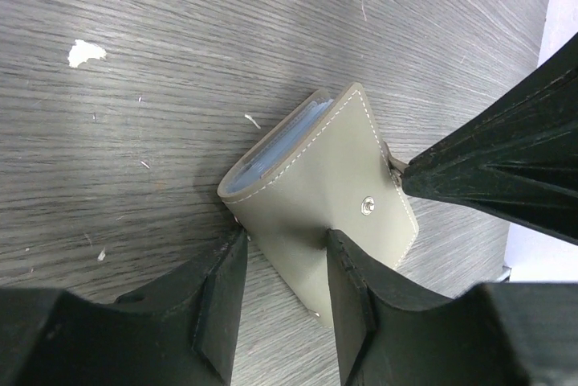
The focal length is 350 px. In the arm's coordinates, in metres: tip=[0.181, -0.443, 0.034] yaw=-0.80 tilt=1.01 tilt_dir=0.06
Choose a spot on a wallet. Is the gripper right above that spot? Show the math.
Wallet: pixel (311, 184)
Where the gripper would land: (285, 236)
Gap right in the picture ~ 0.002 m
Gap up in the picture ~ 0.024 m
Picture right, in the arm's axes = (cos(yaw), sin(yaw)) = (cos(-0.80), sin(-0.80)) = (0.697, -0.717)
Picture up, in the arm's axes = (-sin(yaw), cos(yaw)) = (0.717, 0.697)
Move = gap right * picture right + gap up * picture up = 0.002 * (0.697, -0.717) + 0.024 * (0.717, 0.697) = (0.019, 0.015) m
Goal = tip + move = (0.181, -0.443) + (0.019, 0.015) = (0.200, -0.428) m
Distance to move = sqrt(0.019**2 + 0.015**2) = 0.024 m
Lined up (within 0.02 m)? 0.024 >= 0.02, so no
